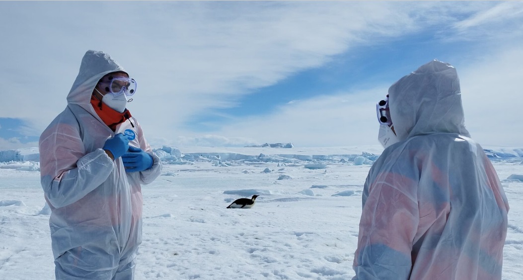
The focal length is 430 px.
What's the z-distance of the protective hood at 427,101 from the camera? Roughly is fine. 183 cm
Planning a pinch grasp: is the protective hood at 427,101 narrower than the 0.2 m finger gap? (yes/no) no
